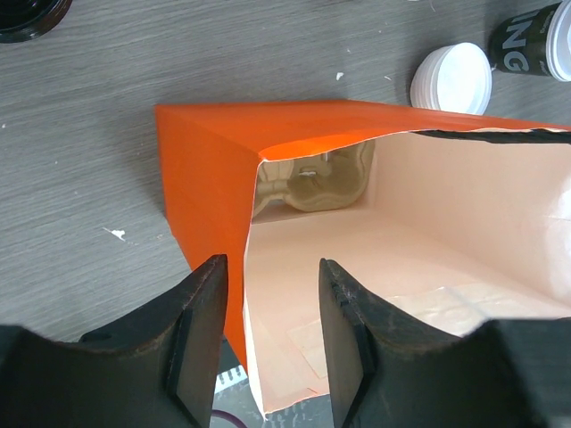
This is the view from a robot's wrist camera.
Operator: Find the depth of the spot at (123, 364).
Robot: 0.049 meters from the camera.
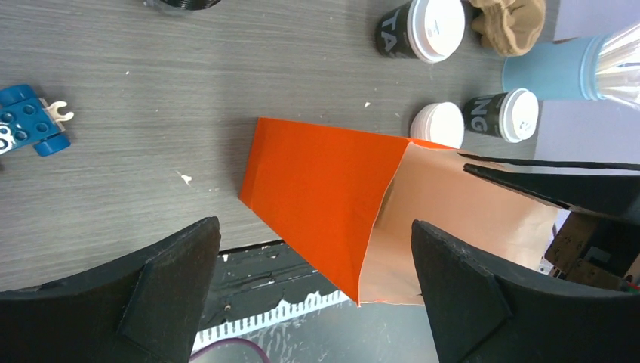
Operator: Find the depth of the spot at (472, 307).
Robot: 0.089 meters from the camera.
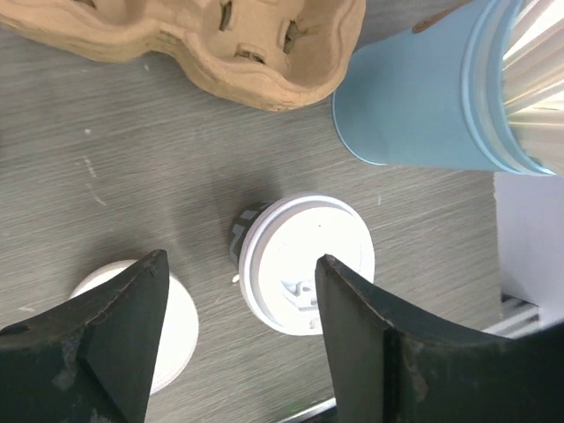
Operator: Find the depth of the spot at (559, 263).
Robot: 0.427 meters from the camera.
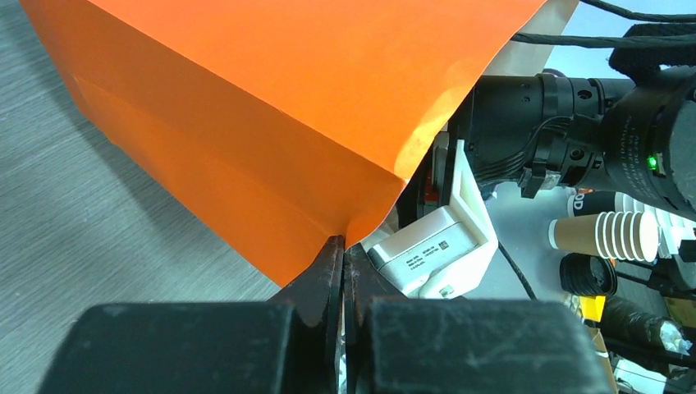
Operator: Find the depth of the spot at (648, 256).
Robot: 0.623 meters from the camera.
